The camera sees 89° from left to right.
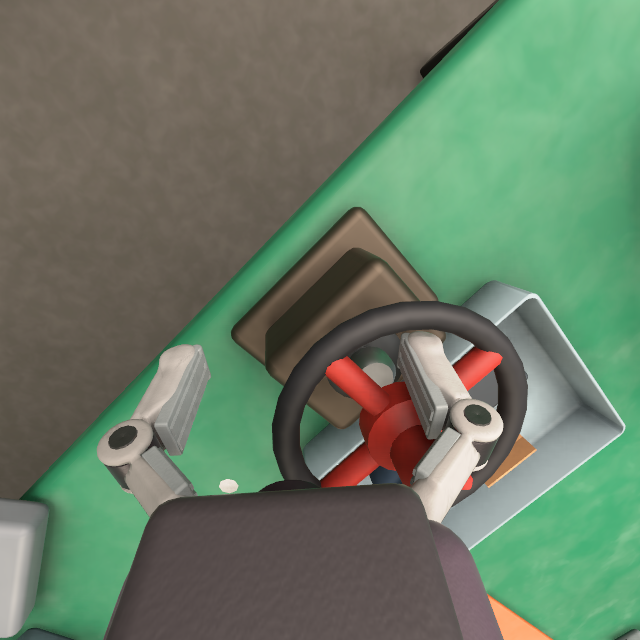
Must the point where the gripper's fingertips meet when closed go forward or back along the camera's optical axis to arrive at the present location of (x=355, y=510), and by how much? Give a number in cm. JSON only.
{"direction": "back", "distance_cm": 8.4}

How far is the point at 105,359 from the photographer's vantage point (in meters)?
1.02

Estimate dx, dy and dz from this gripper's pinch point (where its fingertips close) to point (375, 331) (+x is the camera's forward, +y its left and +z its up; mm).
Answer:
(-17, -24, 8)

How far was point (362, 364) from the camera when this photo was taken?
154 mm

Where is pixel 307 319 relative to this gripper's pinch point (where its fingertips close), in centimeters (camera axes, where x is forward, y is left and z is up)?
(5.6, 0.1, 1.2)

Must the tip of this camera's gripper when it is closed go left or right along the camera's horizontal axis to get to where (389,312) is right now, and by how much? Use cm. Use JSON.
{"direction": "right", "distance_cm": 2.8}

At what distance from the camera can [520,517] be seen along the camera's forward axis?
1.212 feet

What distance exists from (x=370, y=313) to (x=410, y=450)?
0.04 meters

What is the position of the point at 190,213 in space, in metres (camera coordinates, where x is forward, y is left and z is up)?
(0.919, 0.369, 0.303)

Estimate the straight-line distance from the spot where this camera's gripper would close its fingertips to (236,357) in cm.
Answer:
14.4

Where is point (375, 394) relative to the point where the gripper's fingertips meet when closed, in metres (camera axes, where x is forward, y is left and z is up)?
(-0.008, -0.025, -0.014)

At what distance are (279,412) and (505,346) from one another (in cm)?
8.1

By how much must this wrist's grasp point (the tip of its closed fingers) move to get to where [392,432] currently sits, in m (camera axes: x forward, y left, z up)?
(-0.010, -0.031, -0.026)

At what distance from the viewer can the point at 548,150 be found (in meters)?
0.23

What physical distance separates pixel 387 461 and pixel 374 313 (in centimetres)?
5.4

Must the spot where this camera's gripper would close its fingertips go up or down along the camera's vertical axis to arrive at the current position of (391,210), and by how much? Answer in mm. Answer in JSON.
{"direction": "up", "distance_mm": 90}

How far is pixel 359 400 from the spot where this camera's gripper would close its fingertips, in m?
0.03

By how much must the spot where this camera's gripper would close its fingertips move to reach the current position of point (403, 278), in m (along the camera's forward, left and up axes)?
(0.110, -0.065, 0.042)

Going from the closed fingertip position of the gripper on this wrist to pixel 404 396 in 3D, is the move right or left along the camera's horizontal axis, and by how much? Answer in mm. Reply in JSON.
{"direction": "right", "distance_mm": 36}

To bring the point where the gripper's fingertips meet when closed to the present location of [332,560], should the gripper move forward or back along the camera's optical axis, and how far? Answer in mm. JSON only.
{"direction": "back", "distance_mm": 88}
